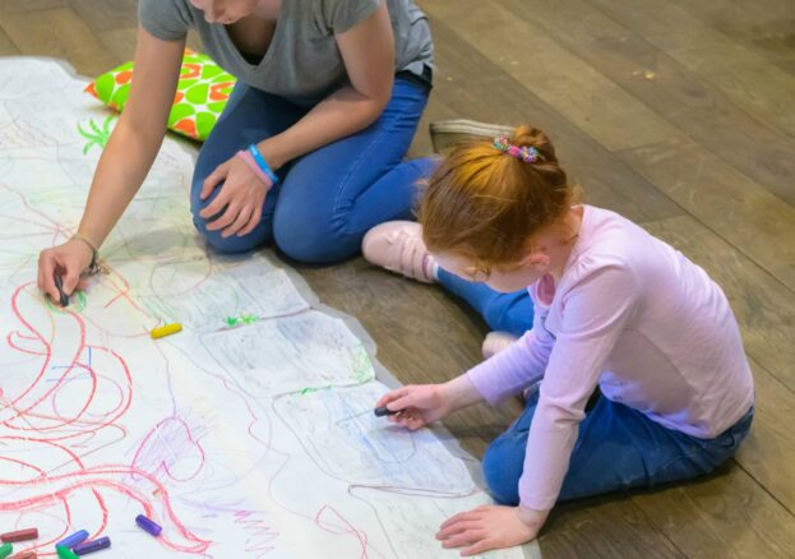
Operator: The green patterned cushion at column 188, row 98 or the lavender long-sleeve top at column 620, row 346, farther from camera?
Robot: The green patterned cushion is deeper.
Operator: What depth would a depth sensor at the camera report for the girl's blue jeans at column 600, row 432? I need it in feet.
Robot: The camera is 10.6 ft from the girl's blue jeans at column 600, row 432.
Operator: How far from the lavender long-sleeve top at column 620, row 346 is the green patterned cushion at column 188, row 98? I need it in feet.
Robot: That's roughly 5.7 ft.
Operator: Is the spot at pixel column 229, row 440 in front of the hair clip at column 516, row 149, as seen from the camera? Write 1 for yes and 0 for no.
Robot: 0
Operator: how far away is the girl in lavender top at column 578, row 345 from the camera in this shot
I need it in feet.
Robot: Approximately 9.7 ft.
